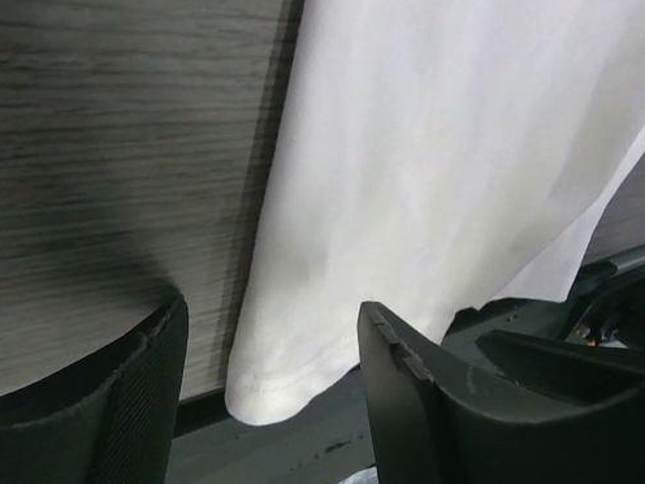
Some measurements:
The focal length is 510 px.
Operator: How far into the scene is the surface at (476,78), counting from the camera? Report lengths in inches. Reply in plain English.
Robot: Its depth is about 6.5 inches.
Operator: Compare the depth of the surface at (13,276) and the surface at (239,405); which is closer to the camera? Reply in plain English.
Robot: It's the surface at (13,276).
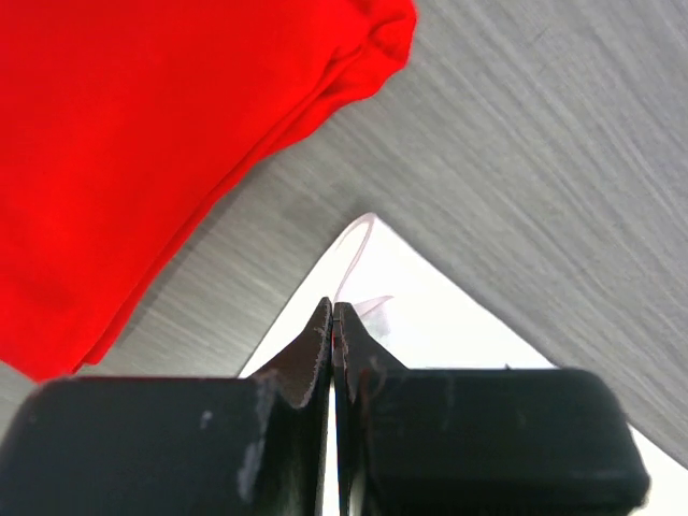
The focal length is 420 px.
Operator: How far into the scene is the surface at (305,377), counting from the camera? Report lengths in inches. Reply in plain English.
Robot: Its depth is about 3.2 inches.
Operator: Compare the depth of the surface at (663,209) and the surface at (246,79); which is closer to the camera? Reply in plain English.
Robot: It's the surface at (246,79).
